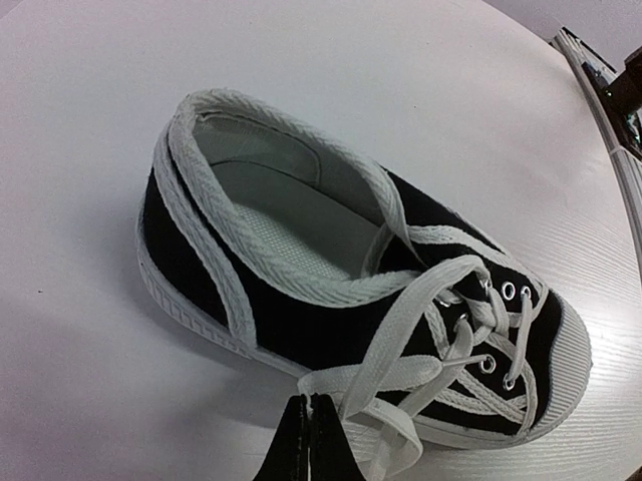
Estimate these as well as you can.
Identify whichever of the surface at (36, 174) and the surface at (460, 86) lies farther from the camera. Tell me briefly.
The surface at (460, 86) is the farther one.
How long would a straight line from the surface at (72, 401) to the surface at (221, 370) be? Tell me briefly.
Roughly 72 millimeters in a straight line.
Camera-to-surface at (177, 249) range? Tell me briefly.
Roughly 89 millimeters.
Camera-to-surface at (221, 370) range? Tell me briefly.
The depth is 137 millimeters.
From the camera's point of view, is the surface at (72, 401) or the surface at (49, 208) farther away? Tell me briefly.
The surface at (49, 208) is more distant.
